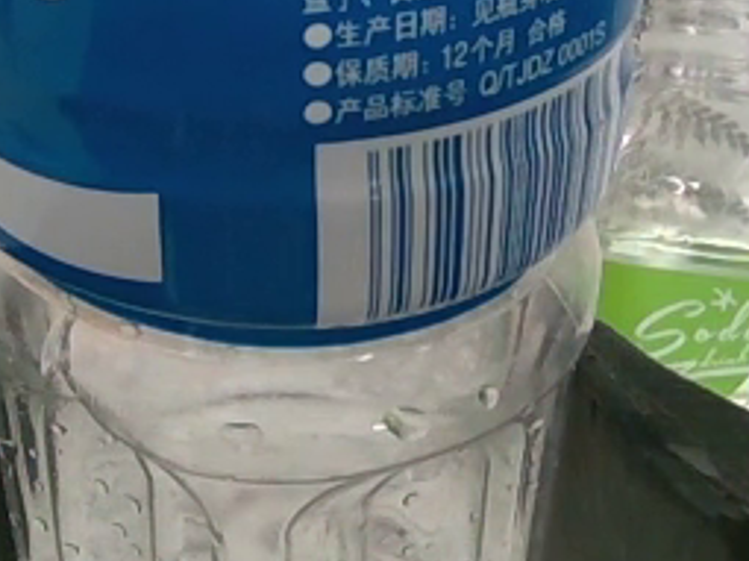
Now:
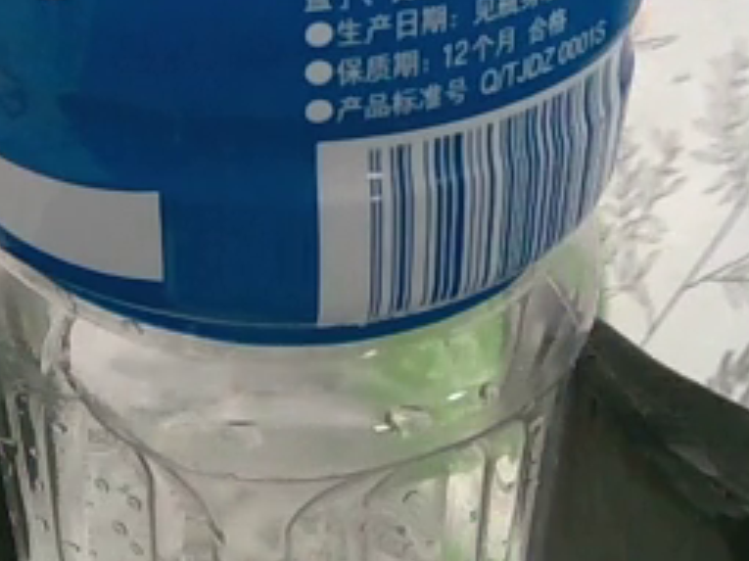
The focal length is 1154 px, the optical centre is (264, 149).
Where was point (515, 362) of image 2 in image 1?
moved
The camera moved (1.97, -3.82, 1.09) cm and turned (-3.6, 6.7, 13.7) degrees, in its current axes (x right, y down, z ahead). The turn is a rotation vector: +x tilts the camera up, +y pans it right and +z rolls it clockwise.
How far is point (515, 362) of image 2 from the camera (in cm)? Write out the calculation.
In image 1: it moved, so can't triangulate
Depth by eye ≈ 10.6 cm
